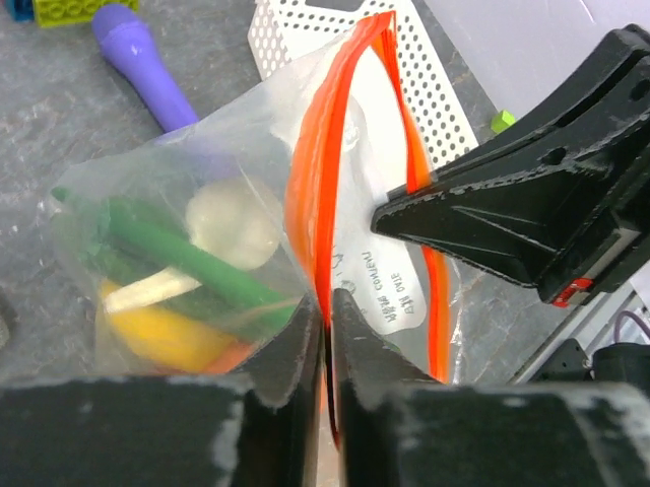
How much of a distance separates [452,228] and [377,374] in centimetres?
12.8

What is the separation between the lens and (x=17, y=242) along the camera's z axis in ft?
1.105

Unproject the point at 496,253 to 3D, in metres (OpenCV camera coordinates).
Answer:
(0.079, 0.004, 0.201)

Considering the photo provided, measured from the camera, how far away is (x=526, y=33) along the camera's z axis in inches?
25.95

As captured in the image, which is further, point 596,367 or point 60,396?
point 596,367

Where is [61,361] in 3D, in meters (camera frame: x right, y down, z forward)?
(-0.192, 0.086, 0.321)

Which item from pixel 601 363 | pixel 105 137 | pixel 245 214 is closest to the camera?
pixel 245 214

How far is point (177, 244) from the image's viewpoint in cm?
22.0

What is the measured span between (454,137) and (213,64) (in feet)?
0.942

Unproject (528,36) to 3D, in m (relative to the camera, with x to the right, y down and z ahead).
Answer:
(0.310, -0.317, 0.659)

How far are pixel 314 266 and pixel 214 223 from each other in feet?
0.386

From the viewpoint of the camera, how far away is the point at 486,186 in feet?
0.583

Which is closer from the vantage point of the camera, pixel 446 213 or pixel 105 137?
pixel 446 213

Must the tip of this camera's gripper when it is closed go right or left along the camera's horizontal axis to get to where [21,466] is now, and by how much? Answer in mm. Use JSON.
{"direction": "left", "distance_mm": 22}

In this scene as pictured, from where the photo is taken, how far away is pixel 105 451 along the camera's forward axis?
0.031 m

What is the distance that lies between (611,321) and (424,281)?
1.869 ft

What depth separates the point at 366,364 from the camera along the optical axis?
8.5 centimetres

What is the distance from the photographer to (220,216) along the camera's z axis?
0.711 ft

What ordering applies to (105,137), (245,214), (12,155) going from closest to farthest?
(245,214)
(12,155)
(105,137)

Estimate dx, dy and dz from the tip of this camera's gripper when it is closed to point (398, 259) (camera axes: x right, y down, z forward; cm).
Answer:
(3.5, -1.1, 6.5)

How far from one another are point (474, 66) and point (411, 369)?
76.8cm

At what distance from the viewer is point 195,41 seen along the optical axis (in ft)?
1.582

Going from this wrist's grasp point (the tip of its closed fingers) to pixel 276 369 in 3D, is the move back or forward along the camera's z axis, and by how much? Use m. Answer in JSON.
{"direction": "back", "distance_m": 0.067}

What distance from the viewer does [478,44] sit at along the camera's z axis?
72.0 centimetres

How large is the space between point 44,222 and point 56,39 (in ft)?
0.612

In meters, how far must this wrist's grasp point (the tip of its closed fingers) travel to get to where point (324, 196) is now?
0.047
